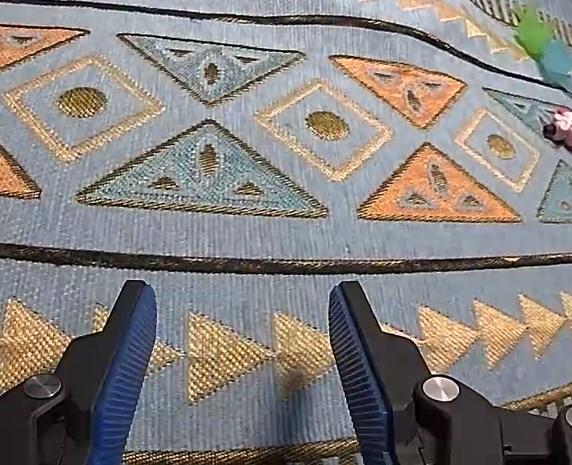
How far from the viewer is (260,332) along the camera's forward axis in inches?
5.79

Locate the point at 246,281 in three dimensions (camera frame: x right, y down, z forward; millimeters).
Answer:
(-12, 15, 155)

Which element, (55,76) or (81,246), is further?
(55,76)

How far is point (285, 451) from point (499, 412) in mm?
69

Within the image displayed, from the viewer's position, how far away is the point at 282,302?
15.4 cm

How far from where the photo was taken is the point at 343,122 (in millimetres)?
206

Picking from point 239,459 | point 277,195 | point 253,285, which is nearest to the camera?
point 239,459

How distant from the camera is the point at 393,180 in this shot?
0.646 feet

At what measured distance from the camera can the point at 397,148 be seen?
0.683 feet

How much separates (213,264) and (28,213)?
0.202 feet

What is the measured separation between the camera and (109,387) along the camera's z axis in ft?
0.266

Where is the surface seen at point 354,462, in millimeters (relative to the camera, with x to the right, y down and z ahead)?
(21, 69, 135)

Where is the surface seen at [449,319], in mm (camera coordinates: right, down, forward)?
(59, 32, 170)

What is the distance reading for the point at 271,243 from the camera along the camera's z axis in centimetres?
16.4

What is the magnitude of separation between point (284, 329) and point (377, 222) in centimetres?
5.8

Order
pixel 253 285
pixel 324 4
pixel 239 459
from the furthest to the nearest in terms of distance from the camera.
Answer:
pixel 324 4 > pixel 253 285 > pixel 239 459

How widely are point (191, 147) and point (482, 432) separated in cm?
13.8

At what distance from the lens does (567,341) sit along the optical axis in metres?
0.183

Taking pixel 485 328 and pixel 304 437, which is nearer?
pixel 304 437

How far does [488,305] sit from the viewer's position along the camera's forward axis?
0.589 ft

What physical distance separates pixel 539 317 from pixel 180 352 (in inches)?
5.65

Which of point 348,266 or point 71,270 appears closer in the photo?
point 71,270

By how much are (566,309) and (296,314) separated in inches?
5.02
